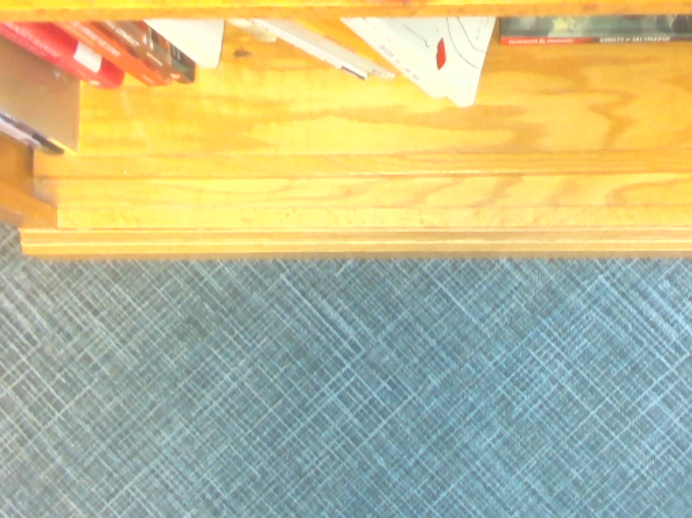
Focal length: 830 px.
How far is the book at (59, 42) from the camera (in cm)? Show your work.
Real size ~ 3.0 cm
Edges: (49, 61), (65, 32)
Size in the image = sqrt((65 - 49)**2 + (61 - 32)**2) = 33 px
Depth = focal length * real size / size in the image = 830 * 3.0 / 33 = 75.5 cm
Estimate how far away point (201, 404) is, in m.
0.949
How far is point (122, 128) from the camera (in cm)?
83.4
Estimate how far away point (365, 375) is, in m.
0.943
